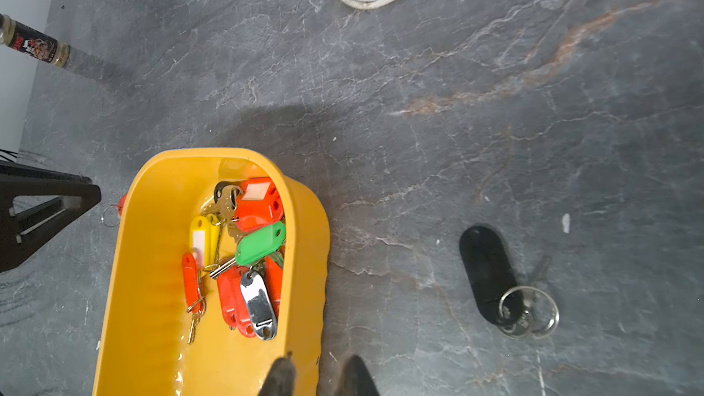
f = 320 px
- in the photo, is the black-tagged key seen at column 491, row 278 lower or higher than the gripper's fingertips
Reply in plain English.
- In the photo, the black-tagged key seen at column 491, row 278 appears higher than the gripper's fingertips.
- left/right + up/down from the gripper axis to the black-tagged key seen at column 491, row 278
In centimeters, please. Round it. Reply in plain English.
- The alignment correction needed for the black-tagged key seen at column 491, row 278 in the tool frame is 9 cm to the right and 3 cm down.
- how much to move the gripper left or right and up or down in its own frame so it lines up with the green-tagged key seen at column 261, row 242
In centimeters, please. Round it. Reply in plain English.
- To line the gripper up with the green-tagged key seen at column 261, row 242 in its own frame, it should move 4 cm to the left and 6 cm down.
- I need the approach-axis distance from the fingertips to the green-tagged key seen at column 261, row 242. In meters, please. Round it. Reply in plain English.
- Depth-wise, along the approach, the green-tagged key seen at column 261, row 242 lies in front of the fingers by 0.13 m.
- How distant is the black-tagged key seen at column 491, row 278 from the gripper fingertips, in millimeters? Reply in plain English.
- From the fingertips, the distance to the black-tagged key seen at column 491, row 278 comes to 120 mm.
